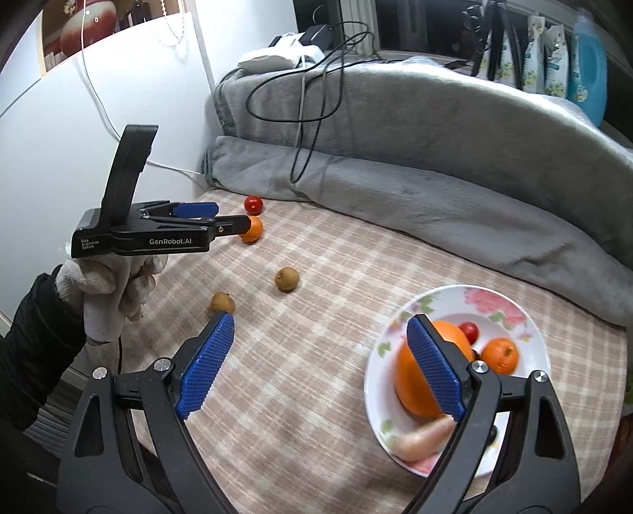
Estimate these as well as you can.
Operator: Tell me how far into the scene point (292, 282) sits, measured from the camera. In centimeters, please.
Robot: 26.0
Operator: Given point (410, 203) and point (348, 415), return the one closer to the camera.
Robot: point (348, 415)
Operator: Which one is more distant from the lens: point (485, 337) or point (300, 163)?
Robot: point (300, 163)
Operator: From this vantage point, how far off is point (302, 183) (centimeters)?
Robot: 35.4
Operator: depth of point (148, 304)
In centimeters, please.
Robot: 27.4
